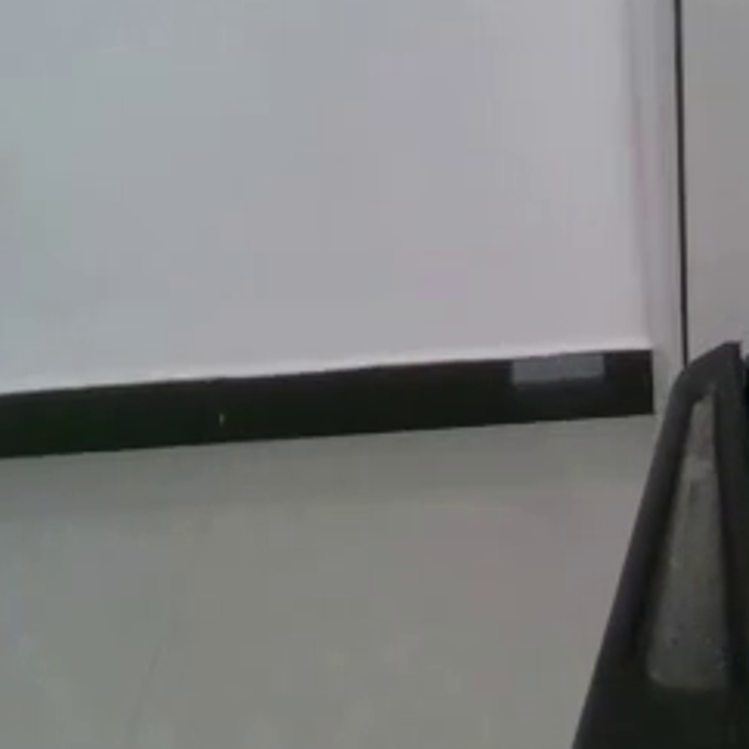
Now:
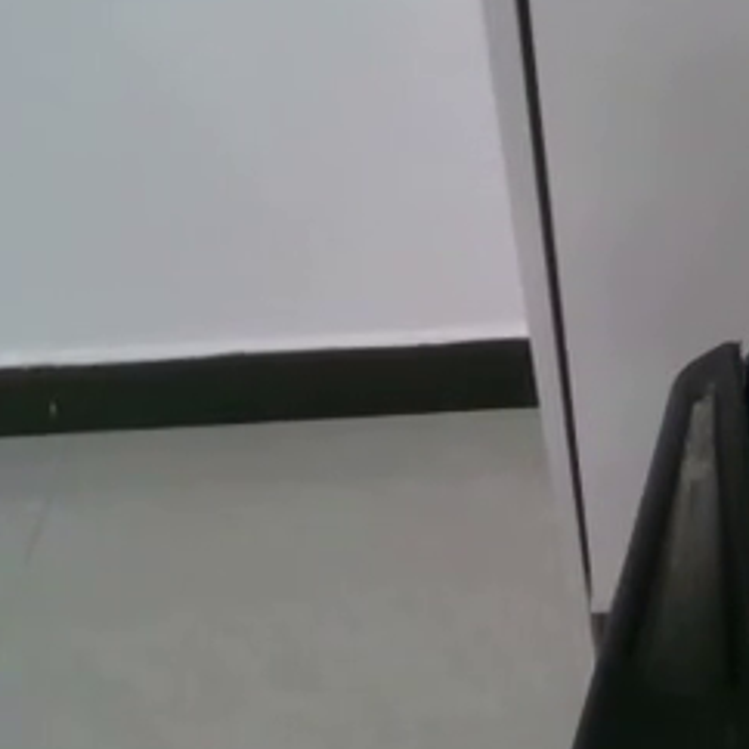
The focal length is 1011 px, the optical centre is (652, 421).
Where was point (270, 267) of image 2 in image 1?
[414, 292]
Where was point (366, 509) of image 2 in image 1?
[481, 491]
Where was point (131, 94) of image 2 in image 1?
[328, 152]
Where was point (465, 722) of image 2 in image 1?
[575, 644]
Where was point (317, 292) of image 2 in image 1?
[447, 313]
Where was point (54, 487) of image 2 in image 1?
[222, 482]
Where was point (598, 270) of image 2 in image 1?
[716, 200]
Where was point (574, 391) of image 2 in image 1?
[693, 298]
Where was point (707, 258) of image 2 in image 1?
out of view
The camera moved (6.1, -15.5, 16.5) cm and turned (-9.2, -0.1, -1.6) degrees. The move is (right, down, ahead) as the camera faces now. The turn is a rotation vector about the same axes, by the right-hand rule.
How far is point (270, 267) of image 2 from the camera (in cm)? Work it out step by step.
Same point in image 1: (414, 292)
Lens distortion: small
Corrected for the turn = (414, 292) rotated by (9.2, 0.1, 1.6) degrees = (414, 115)
Shift in y = 115 - 267 = -152 px
Pixels from centre = 115 - 421 = -306 px
Depth = (focal length · move down - pixels from centre · move ahead) / shift = (1011 · (-15.5) - (-306) · 16.5) / (-152) = (-15670.5 - (-5049)) / (-152) = -10621.5 / (-152) = 69.9 cm
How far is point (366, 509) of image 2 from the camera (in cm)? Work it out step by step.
Same point in image 1: (481, 491)
Lens distortion: small
Corrected for the turn = (481, 491) rotated by (9.2, 0.1, 1.6) degrees = (483, 324)
Shift in y = 324 - 509 = -185 px
Pixels from centre = 324 - 421 = -97 px
Depth = (focal length · move down - pixels from centre · move ahead) / shift = (1011 · (-15.5) - (-97) · 16.5) / (-185) = (-15670.5 - (-1600.5)) / (-185) = -14070 / (-185) = 76.1 cm
